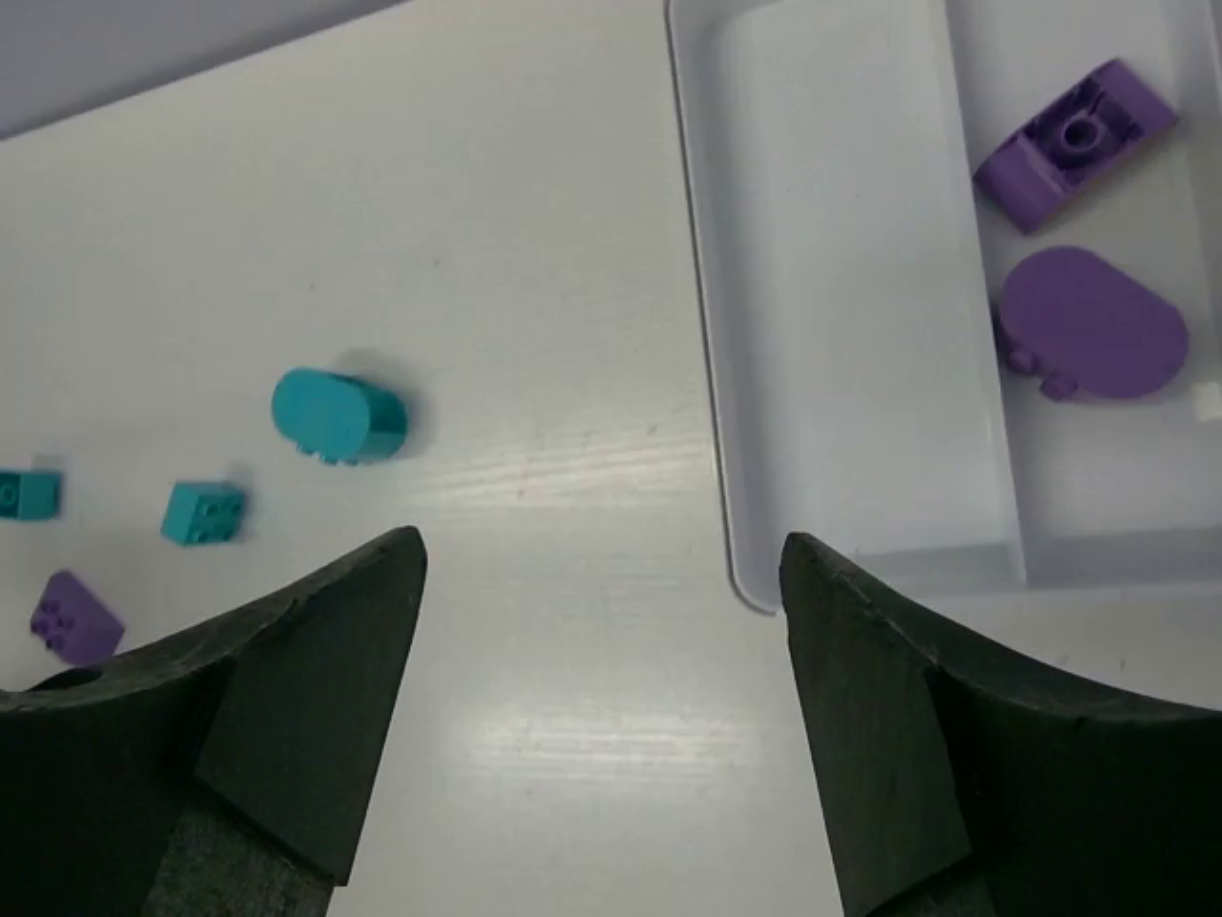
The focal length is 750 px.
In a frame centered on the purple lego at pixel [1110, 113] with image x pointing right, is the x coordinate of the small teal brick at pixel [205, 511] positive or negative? Negative.
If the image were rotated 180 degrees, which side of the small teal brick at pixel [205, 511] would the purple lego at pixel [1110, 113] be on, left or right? Left.
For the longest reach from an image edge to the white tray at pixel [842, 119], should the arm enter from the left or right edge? Left.
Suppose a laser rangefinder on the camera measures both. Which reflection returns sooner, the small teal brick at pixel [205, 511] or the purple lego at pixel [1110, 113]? The purple lego.
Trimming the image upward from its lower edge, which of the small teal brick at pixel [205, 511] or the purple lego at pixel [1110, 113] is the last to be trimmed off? The purple lego.
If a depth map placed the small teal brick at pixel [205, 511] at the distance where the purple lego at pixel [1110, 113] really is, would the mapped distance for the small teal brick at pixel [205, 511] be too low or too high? Too low.
